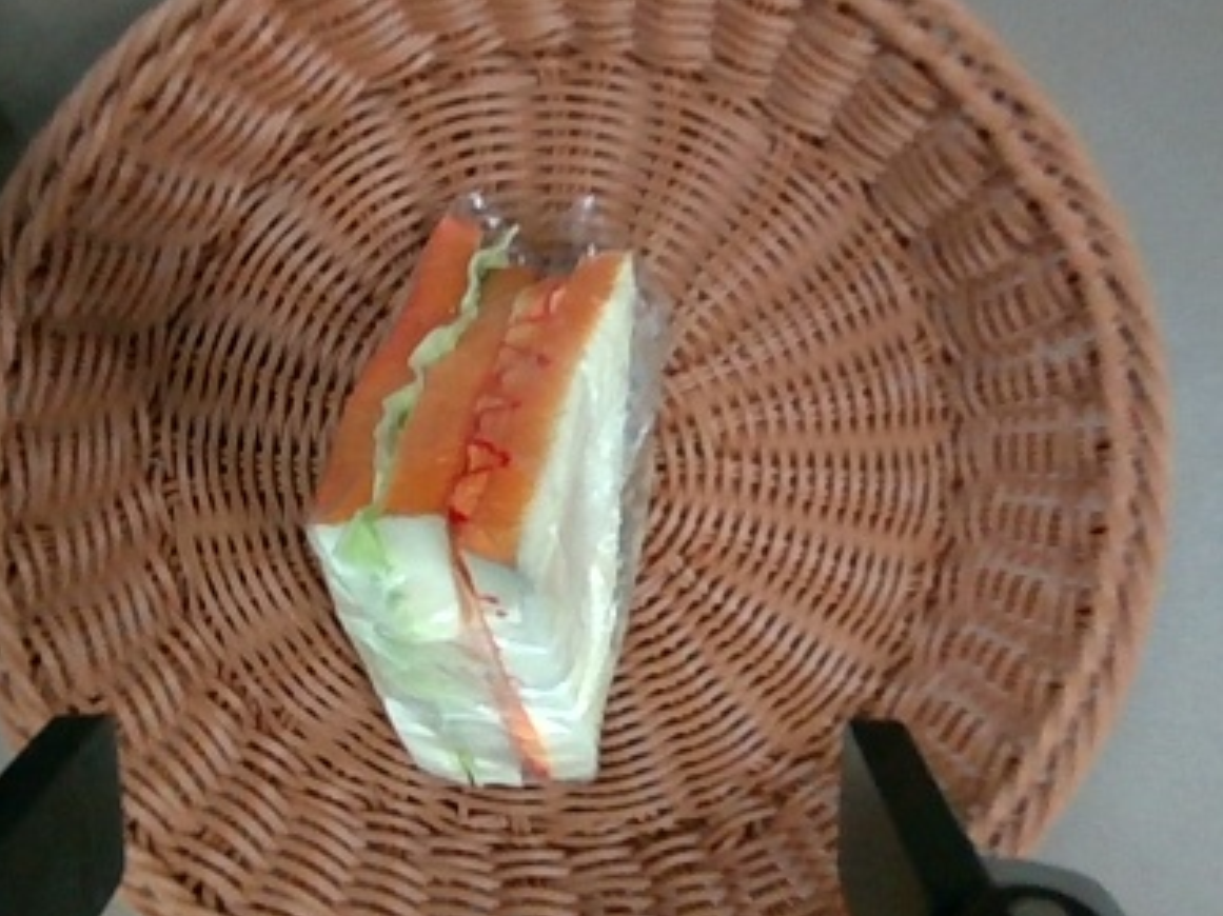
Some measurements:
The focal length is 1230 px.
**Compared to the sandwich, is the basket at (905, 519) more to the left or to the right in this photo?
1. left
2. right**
2.

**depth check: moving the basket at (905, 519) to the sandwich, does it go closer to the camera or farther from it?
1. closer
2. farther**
1.

